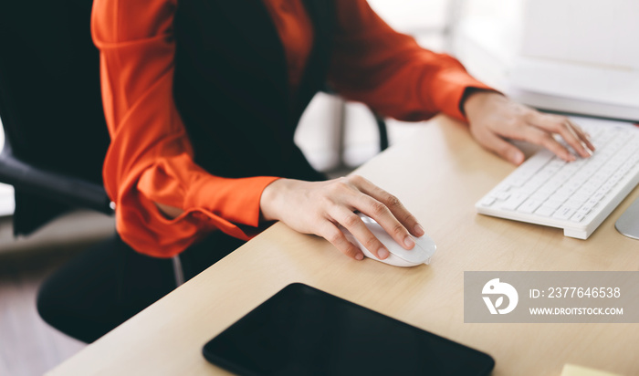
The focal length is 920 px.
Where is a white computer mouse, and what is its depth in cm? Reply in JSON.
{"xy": [393, 247], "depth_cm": 93.6}
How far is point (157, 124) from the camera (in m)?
1.087
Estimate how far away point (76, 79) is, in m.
1.240
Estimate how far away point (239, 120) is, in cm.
126.0
